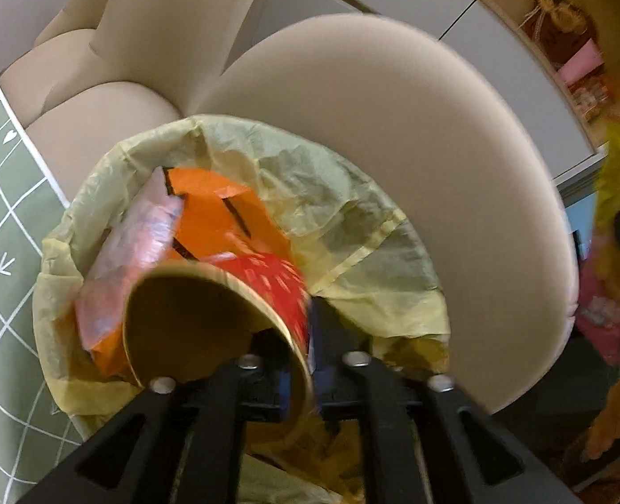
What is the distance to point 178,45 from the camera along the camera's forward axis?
1.189ft

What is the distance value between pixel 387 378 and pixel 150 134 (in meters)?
0.148

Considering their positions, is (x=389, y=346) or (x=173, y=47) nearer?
(x=389, y=346)

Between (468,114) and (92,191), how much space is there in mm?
207

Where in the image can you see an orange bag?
(212,221)

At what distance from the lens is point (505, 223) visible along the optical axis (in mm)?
142

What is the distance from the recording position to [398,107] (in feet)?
0.475

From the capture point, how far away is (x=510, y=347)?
6.01 inches

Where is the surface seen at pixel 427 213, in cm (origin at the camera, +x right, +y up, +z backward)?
(7.9, 2.5, -17.0)

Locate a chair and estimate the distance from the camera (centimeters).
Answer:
(434,159), 15.2 centimeters

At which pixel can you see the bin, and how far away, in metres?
(345, 208), 0.184 metres

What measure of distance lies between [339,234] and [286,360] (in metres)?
0.128

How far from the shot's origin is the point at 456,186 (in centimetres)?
15.3

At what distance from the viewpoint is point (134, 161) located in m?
0.111

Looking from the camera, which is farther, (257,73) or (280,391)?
(257,73)

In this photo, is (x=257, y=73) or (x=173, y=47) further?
(x=173, y=47)

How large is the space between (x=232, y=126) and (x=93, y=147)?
52.6 cm

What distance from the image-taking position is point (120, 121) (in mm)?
457

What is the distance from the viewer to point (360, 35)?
12.8 centimetres

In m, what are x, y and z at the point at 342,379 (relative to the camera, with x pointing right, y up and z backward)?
(0.010, -0.038, -0.074)
